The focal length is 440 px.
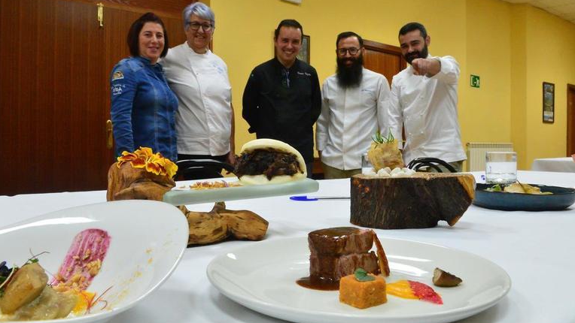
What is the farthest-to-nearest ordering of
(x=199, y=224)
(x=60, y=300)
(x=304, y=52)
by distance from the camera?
(x=304, y=52) → (x=199, y=224) → (x=60, y=300)

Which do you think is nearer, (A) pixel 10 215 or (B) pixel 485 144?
(A) pixel 10 215

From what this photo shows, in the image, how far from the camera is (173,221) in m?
0.53

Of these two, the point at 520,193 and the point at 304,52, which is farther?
the point at 304,52

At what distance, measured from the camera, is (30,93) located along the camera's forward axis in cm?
310

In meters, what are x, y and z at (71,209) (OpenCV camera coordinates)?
(-0.31, 0.07, 0.62)

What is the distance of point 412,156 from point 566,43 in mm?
6810

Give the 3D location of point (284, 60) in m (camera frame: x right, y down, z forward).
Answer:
(-0.02, -0.70, 3.02)

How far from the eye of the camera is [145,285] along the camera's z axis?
44 centimetres

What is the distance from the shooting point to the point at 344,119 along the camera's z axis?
3.24 meters

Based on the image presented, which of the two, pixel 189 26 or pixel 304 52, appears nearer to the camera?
pixel 189 26

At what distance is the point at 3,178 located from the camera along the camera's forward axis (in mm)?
3015

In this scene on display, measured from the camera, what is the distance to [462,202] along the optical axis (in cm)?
105

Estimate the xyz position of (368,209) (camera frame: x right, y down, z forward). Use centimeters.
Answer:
(20, 12, 107)

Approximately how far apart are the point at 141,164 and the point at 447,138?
2772mm

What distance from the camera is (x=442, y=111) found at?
126 inches

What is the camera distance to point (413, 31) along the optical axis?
3084 millimetres

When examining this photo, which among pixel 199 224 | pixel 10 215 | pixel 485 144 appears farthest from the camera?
pixel 485 144

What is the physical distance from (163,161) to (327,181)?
4.43 ft

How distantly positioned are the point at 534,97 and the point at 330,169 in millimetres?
5811

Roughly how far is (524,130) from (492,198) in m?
6.88

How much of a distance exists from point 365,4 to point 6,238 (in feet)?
16.1

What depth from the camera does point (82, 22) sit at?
3269 mm
